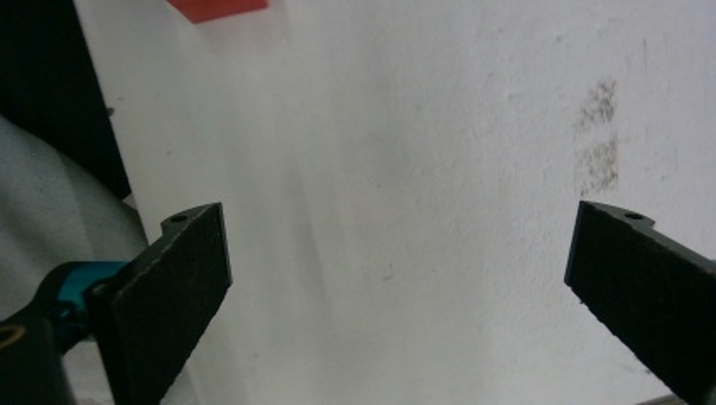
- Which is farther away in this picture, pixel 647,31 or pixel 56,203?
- Pixel 56,203, I'd say.
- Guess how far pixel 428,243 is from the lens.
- 179mm.
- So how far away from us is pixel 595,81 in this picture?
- Close to 179mm.
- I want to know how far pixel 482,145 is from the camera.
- Depth: 176mm.
